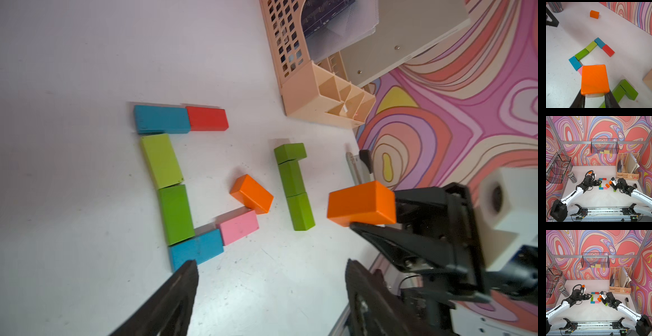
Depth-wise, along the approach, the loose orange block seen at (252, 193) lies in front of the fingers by 17 cm.
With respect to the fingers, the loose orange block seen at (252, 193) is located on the left.
